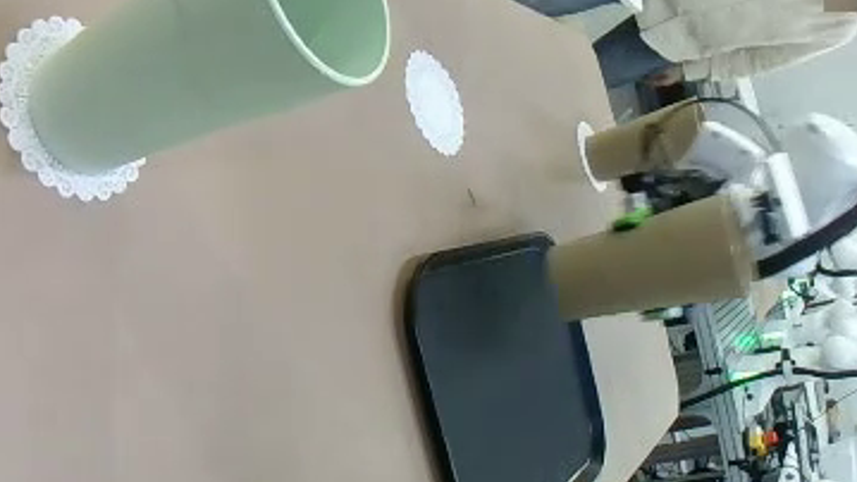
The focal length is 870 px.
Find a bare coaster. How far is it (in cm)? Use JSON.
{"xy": [438, 101], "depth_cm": 74.8}
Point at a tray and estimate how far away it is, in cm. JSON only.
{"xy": [507, 397], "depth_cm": 75.3}
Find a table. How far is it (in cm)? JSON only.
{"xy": [77, 416], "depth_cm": 36.1}
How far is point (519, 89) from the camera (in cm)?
94.1
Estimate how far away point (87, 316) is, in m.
0.377
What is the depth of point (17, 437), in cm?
33.0
